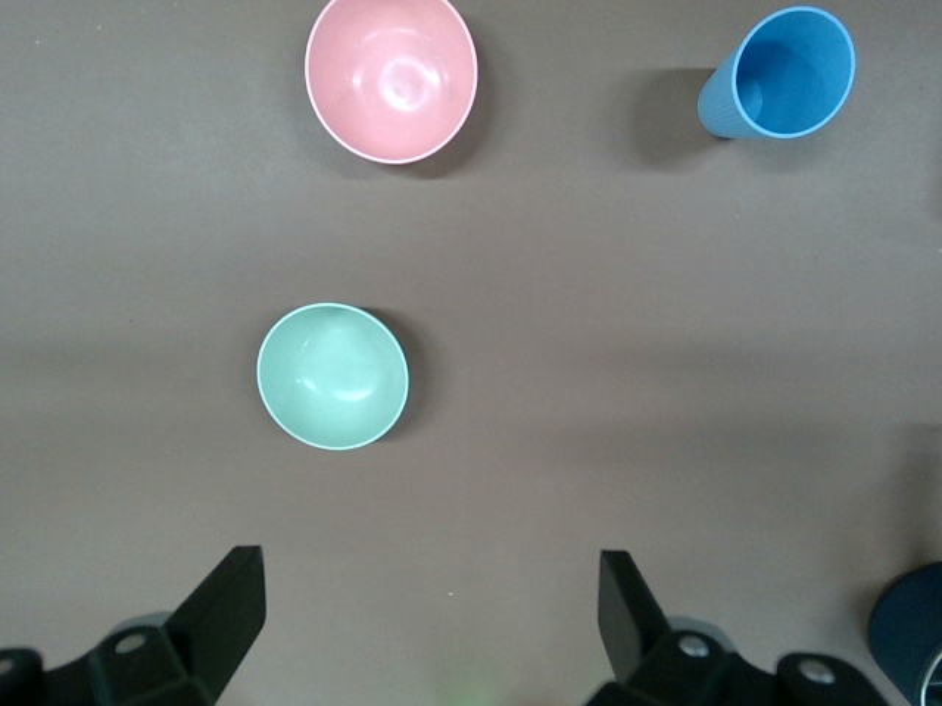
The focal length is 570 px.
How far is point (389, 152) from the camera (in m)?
0.480
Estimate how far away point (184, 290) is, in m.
0.542
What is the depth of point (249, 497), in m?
0.591
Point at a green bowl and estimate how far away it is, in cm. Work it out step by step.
Pixel: (331, 366)
Endpoints: (258, 376), (408, 376)
Span in pixels = 408 − 258 = 150 px
True span ≈ 13.5 cm
Depth = focal length × true span / span in pixels = 570 × 13.5 / 150 = 51.3 cm
